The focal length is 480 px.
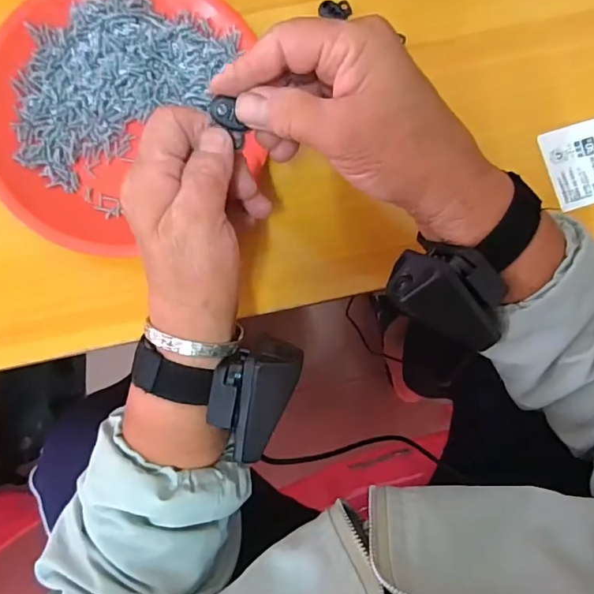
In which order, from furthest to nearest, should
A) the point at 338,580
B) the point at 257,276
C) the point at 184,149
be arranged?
the point at 257,276, the point at 184,149, the point at 338,580

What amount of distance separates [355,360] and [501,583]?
2.035ft

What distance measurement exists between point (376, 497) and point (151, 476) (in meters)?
0.123

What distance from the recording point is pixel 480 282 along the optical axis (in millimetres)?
241

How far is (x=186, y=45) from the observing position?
345 millimetres

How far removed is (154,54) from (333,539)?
0.332 meters

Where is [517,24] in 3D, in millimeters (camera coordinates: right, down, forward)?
(168, -206, 371)

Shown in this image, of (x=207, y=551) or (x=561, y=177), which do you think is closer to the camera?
(x=207, y=551)

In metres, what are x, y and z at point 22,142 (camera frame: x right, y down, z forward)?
(-0.187, -0.105, 0.344)

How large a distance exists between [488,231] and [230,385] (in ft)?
0.502

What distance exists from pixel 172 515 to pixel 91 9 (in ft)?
1.095

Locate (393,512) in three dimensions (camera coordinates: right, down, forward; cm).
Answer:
(5.0, 11.3, 24.3)

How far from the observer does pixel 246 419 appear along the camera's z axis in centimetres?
25.8

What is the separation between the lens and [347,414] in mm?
825

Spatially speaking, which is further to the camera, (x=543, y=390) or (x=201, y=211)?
(x=543, y=390)

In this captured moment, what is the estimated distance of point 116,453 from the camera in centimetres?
26.7

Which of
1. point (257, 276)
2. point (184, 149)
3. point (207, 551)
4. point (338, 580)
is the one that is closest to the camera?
point (338, 580)

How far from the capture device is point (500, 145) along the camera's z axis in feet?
1.282

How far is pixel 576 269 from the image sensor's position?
0.787 ft

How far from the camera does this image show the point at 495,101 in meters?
0.385

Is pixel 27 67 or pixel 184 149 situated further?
pixel 27 67

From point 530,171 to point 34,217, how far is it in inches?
14.47

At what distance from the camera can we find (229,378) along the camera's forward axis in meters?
0.253
